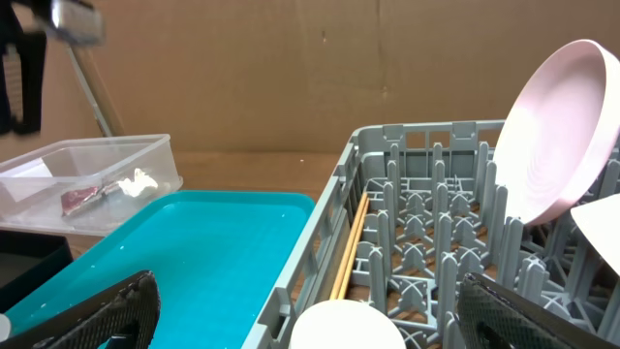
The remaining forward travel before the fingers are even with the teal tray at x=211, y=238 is 29.5 centimetres.
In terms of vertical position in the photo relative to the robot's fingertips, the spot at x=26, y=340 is further down.
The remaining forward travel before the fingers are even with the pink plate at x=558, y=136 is 22.3 centimetres.
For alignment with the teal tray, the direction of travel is left.
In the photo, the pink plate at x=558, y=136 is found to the right of the gripper.
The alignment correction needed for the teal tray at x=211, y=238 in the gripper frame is 13.8 centimetres to the left and 19.9 centimetres down.
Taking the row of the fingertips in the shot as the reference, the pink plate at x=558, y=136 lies above it.
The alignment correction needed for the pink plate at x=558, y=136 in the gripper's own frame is 24.5 centimetres to the right and 2.2 centimetres down.
